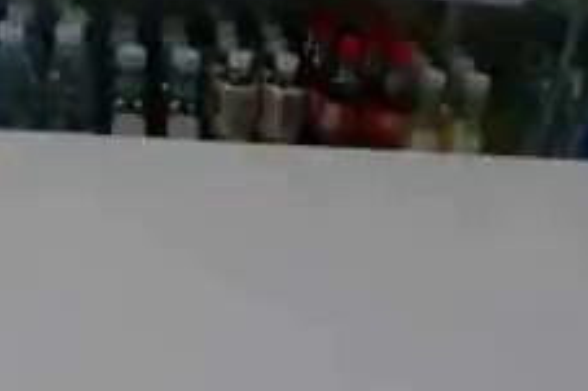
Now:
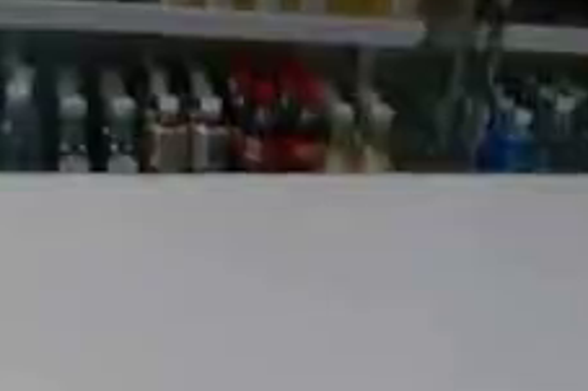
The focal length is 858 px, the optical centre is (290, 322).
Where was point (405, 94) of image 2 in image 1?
[506, 62]
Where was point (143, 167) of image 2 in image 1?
[206, 129]
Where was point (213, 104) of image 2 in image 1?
[289, 62]
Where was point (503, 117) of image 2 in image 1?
out of view
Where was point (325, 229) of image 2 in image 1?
[528, 244]
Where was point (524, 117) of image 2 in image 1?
out of view
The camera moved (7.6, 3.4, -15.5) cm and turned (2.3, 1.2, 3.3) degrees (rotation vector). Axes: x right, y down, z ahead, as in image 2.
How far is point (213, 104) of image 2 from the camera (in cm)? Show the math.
Same point in image 1: (289, 62)
Lens distortion: small
Without the rotation = (289, 62) rotated by (-2.3, -1.2, -3.3) degrees = (257, 100)
Parallax in x = 257 - 213 = 44 px
Pixels from centre = 257 - 290 = -33 px
Depth = (focal length · move right - pixels from centre · move ahead) / parallax = (858 · 7.6 - (-33) · (-15.5)) / 44 = (6520.8 - 511.5) / 44 = 6009.3 / 44 = 136.6 cm
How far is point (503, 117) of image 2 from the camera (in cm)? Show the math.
Same point in image 1: out of view, so can't triangulate
Depth by eye ≈ 151.3 cm
